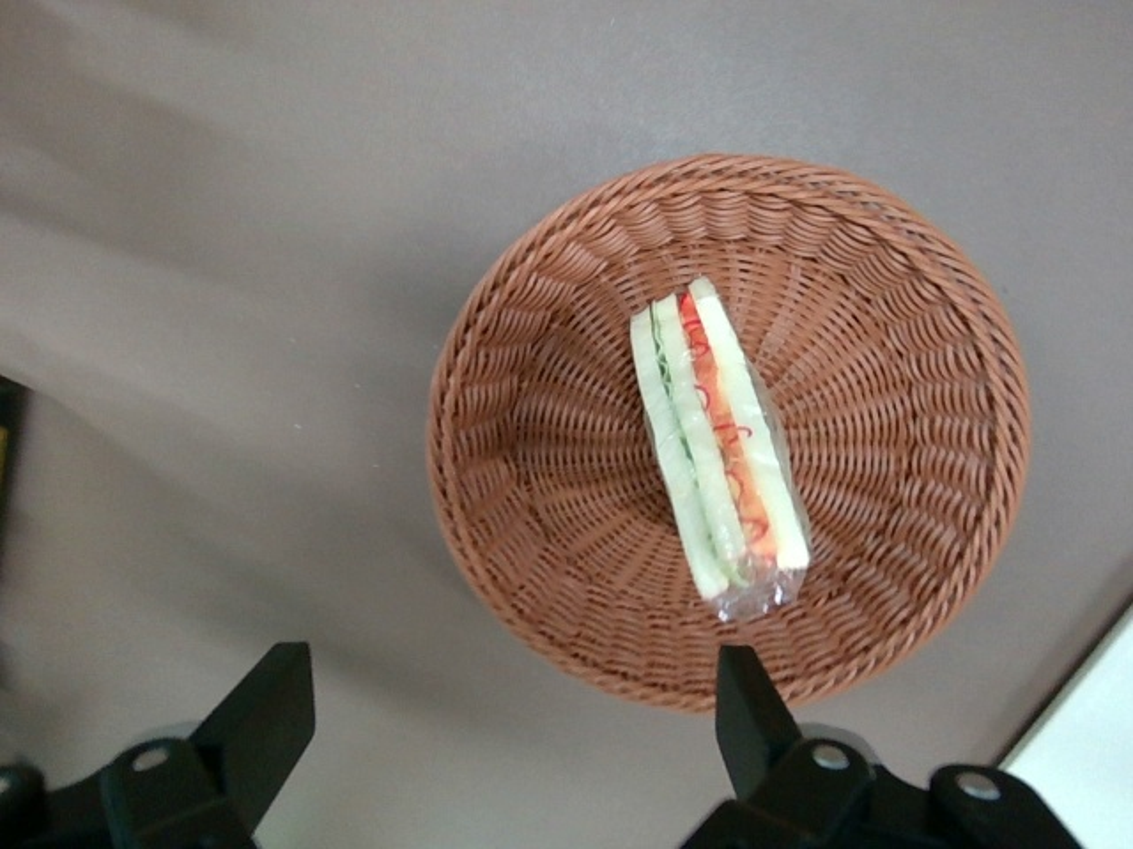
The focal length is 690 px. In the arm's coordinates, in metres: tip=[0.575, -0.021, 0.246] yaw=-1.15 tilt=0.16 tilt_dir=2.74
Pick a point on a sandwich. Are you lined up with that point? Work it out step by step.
Sandwich: pixel (712, 435)
Where the gripper would land: (594, 415)
Offset right in the image ≈ 0.058 m
Offset up in the image ≈ 0.011 m (as if seen from straight overhead; perspective puts the point's pixel below the landing spot)
Image right, in the arm's axes = (cos(yaw), sin(yaw)) = (cos(-1.15), sin(-1.15)) = (0.408, -0.913)
Image up, in the arm's axes = (-sin(yaw), cos(yaw)) = (0.913, 0.408)
Move = offset right · image right + offset up · image up = 0.058 · (0.408, -0.913) + 0.011 · (0.913, 0.408) = (0.034, -0.048) m
Goal = tip + move = (0.575, -0.021) + (0.034, -0.048) = (0.609, -0.069) m
Distance to move = √(0.034² + (-0.048)²) = 0.059 m
Lined up (within 0.02 m)? 0.059 ≥ 0.02, so no
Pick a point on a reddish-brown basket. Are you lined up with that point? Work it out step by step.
Reddish-brown basket: pixel (530, 533)
Where the gripper would land: (594, 415)
Offset right in the image ≈ -0.039 m
Offset up in the image ≈ -0.071 m
Image right, in the arm's axes = (cos(yaw), sin(yaw)) = (cos(-1.15), sin(-1.15)) = (0.408, -0.913)
Image up, in the arm's axes = (-sin(yaw), cos(yaw)) = (0.913, 0.408)
Move = offset right · image right + offset up · image up = -0.039 · (0.408, -0.913) + (-0.071) · (0.913, 0.408) = (-0.081, 0.007) m
Goal = tip + move = (0.575, -0.021) + (-0.081, 0.007) = (0.494, -0.014) m
Distance to move = √((-0.081)² + 0.007²) = 0.081 m
Lined up (within 0.02 m)? 0.081 ≥ 0.02, so no
